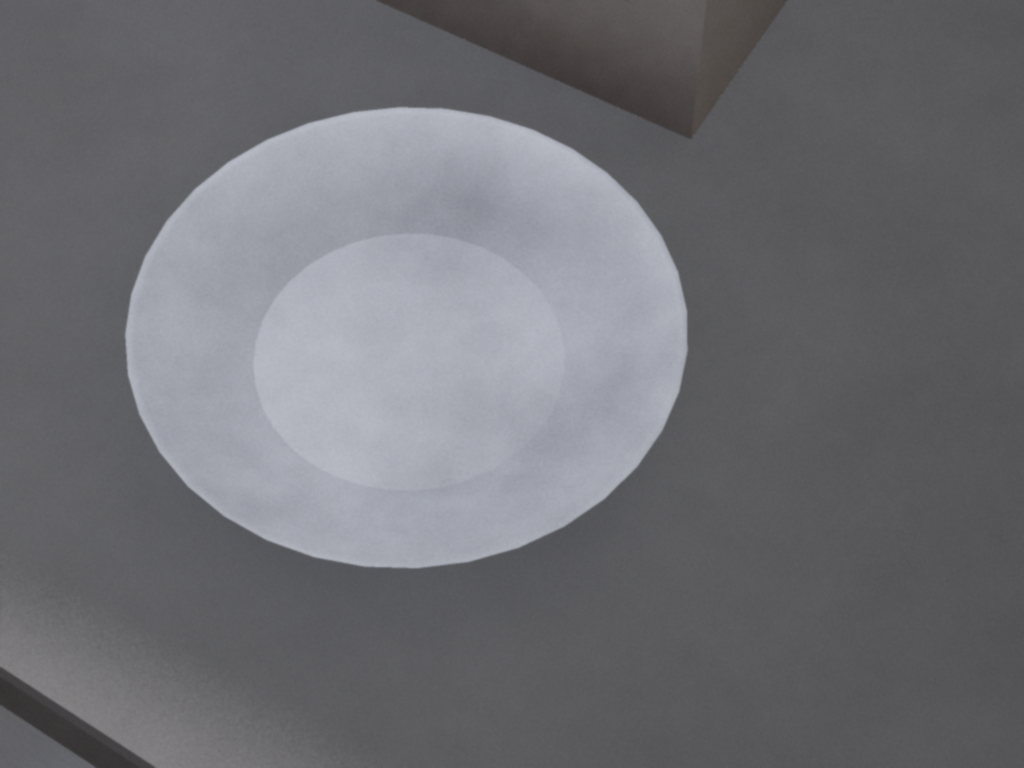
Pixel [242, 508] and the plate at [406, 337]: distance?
9.0cm
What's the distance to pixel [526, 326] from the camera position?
76.0cm
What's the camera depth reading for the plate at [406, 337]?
75.8cm
